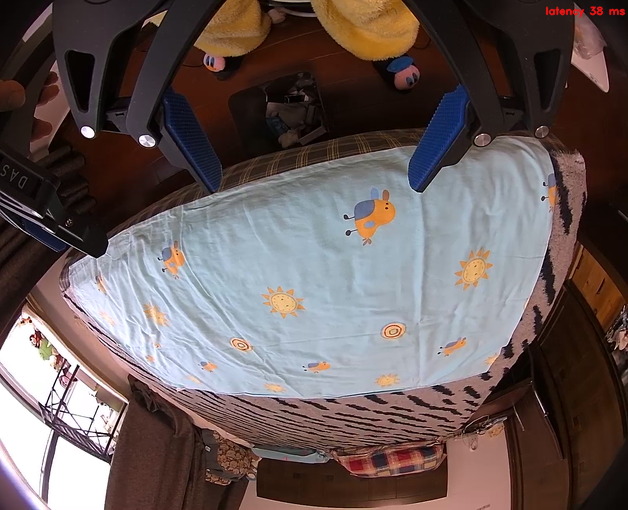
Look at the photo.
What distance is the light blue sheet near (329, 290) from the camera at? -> 13.2 inches or so.
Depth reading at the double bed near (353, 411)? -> The double bed near (353, 411) sits about 26.6 inches away.
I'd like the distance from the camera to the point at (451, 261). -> Estimated at 11.4 inches.
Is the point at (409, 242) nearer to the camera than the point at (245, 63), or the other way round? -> The point at (409, 242), I think.
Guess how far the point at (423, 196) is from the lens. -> Approximately 9.6 inches.
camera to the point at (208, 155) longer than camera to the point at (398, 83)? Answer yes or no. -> No
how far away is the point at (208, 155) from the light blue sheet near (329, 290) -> About 10.5 inches, straight-line.
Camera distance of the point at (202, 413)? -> Somewhere near 39.3 inches.
